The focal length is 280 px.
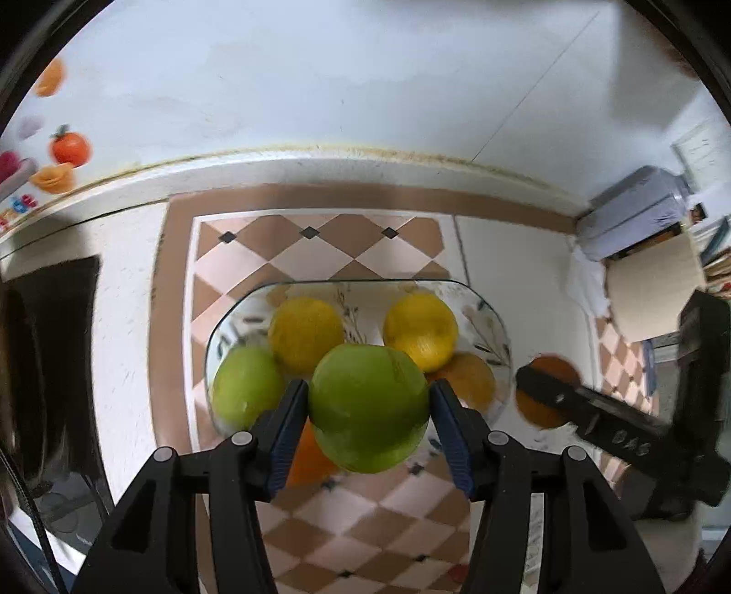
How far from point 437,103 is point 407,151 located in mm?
73

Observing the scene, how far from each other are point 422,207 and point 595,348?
34.5 centimetres

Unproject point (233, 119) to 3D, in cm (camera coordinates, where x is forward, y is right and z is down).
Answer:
(18.3, -11.8, -16.8)

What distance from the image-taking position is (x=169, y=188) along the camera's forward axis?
0.754 ft

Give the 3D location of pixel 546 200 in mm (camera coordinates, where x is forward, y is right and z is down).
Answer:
(339, 271, -166)

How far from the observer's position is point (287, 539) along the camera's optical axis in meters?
0.197

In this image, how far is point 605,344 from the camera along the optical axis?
340mm

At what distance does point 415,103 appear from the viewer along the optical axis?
0.196 meters

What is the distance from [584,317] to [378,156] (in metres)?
0.373

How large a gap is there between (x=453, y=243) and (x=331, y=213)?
0.140m

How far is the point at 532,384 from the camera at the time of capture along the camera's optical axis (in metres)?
0.157

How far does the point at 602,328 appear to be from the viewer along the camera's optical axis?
345 mm

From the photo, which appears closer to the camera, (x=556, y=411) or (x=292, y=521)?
(x=556, y=411)

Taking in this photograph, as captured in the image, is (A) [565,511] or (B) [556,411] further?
(B) [556,411]

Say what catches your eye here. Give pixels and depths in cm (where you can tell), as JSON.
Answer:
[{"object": "green apple", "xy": [368, 406], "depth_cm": 9.4}, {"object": "grey container", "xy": [639, 205]}, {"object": "cardboard box", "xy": [653, 292]}, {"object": "clear glass bowl", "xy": [495, 320]}]

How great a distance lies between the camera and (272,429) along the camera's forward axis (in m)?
0.076

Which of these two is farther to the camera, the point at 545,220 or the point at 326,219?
the point at 545,220

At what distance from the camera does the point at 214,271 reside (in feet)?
0.789
